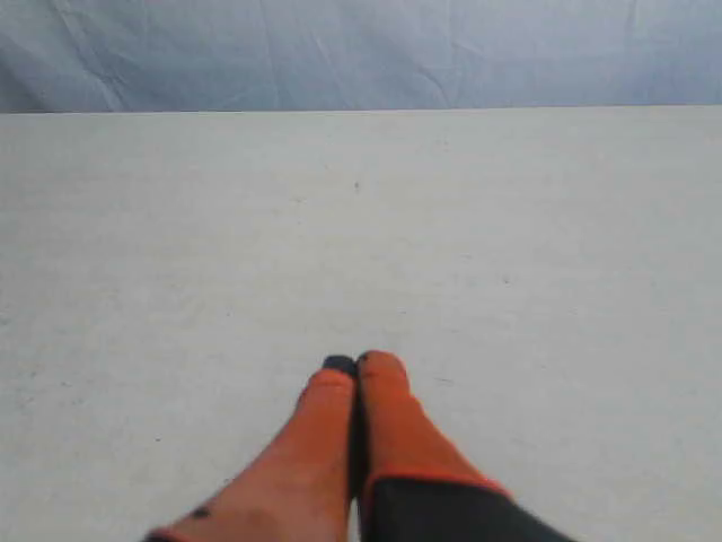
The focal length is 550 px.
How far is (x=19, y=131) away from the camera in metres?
0.66

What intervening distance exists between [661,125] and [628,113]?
0.04m

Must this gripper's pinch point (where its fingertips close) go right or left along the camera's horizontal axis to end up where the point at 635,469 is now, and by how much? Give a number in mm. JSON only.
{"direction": "right", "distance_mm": 135}

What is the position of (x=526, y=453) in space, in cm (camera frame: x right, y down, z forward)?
(8.4, 10.4, 28.3)

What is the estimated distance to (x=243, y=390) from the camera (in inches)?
12.87

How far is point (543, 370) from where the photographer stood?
0.32m

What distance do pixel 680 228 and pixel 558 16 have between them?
1.134 ft

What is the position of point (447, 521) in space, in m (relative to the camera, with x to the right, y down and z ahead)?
(0.010, 0.030, 0.062)

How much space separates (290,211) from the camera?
479 mm

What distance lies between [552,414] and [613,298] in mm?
108

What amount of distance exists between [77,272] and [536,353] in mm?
337

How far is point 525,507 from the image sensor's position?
261 millimetres

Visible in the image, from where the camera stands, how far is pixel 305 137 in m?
0.60

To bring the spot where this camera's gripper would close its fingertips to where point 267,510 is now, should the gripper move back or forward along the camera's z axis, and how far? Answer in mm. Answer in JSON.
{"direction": "back", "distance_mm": 57}

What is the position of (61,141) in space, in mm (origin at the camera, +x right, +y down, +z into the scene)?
(-333, -117, 626)

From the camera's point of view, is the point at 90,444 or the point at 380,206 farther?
the point at 380,206

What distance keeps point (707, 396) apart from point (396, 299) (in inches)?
7.31

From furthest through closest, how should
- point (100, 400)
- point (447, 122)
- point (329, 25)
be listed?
1. point (329, 25)
2. point (447, 122)
3. point (100, 400)

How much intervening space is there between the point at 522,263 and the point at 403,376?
135 mm

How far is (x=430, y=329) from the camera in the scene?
0.36 meters

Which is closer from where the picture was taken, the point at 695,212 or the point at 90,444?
the point at 90,444

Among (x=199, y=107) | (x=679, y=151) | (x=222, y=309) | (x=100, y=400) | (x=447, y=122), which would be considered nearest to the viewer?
(x=100, y=400)

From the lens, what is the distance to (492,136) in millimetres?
570

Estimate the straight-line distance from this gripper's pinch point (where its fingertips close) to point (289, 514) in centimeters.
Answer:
5.8

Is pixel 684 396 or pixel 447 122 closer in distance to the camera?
pixel 684 396

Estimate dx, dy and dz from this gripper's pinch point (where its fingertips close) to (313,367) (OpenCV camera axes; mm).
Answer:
(-28, 41, 217)

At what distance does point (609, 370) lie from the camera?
32.1cm
